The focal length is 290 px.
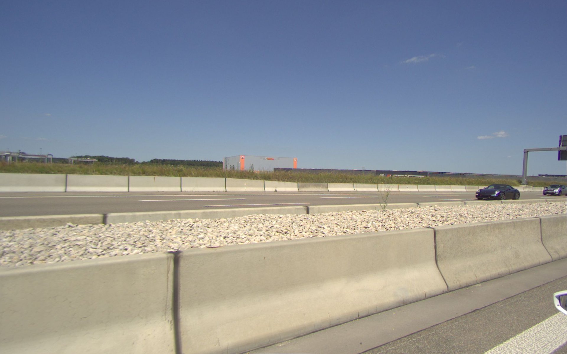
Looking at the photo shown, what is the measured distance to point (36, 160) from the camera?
820 inches

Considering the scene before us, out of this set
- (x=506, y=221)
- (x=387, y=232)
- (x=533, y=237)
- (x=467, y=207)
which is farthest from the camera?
(x=467, y=207)

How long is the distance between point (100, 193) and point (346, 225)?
18.3 metres

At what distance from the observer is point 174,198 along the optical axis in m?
15.5

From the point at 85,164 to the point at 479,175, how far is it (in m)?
58.3

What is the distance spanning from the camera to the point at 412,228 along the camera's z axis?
453 cm

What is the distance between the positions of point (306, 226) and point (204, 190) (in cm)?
1939

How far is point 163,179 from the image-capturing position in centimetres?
2160

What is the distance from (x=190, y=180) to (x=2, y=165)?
12.2 m

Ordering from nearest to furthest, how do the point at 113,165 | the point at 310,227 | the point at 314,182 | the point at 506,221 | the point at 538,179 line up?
the point at 310,227 → the point at 506,221 → the point at 113,165 → the point at 314,182 → the point at 538,179

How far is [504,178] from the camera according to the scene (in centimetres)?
5442

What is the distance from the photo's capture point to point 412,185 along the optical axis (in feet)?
118

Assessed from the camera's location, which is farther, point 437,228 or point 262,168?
point 262,168

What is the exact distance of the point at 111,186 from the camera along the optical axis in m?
19.8

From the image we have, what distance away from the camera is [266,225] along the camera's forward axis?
424 cm

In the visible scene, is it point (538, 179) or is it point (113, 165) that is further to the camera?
point (538, 179)

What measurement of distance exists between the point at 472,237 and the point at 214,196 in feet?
48.7

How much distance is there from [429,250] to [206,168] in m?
24.9

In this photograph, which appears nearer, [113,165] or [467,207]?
[467,207]

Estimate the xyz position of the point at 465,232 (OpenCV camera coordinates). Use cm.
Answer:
(285, 82, 460)

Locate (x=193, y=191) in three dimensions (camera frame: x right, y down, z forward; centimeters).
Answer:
(-683, 85, 2161)

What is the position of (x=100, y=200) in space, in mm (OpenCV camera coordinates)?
(-8914, 982, 14002)

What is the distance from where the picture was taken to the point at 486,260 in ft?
15.7
